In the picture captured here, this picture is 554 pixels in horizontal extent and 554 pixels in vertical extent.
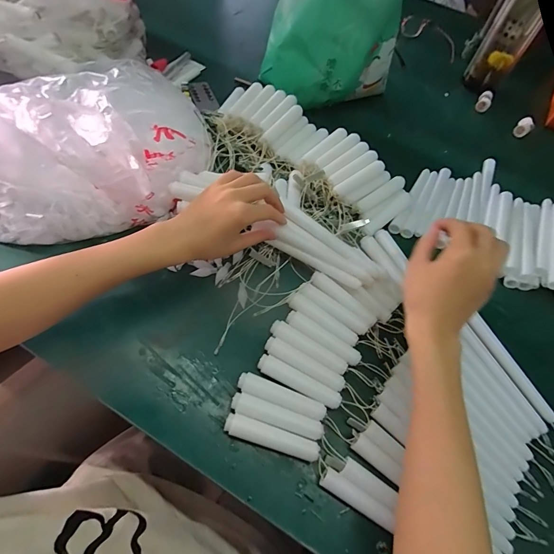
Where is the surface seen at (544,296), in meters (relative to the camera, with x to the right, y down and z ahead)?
(0.349, 0.025, 0.446)

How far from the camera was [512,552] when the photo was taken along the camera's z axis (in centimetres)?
28.8

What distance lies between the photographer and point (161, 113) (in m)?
0.450

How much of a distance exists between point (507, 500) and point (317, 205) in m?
0.372

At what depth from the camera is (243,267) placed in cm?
42.3

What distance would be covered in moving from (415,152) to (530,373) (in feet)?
1.219

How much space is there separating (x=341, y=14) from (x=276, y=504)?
0.601m

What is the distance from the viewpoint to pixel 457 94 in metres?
0.685

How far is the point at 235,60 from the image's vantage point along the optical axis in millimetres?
668

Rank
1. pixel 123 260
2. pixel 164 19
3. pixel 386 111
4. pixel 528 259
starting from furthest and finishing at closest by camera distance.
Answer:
1. pixel 164 19
2. pixel 386 111
3. pixel 528 259
4. pixel 123 260

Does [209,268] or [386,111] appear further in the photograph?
[386,111]

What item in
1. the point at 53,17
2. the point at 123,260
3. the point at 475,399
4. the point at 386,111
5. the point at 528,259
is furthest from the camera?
the point at 386,111

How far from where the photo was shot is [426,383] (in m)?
0.294

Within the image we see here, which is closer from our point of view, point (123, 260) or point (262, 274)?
point (123, 260)

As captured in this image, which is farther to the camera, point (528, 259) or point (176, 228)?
point (528, 259)

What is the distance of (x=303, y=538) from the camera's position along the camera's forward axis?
28.9cm

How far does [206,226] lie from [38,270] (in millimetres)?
156

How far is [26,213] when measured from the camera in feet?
1.328

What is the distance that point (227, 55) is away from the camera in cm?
67.9

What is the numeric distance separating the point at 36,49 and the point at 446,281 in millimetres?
633

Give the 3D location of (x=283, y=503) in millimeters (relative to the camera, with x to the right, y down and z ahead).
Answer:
(6, 200, 302)

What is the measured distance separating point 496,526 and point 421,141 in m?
0.543

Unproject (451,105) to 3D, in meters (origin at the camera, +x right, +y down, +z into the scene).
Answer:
(0.339, -0.334, 0.665)
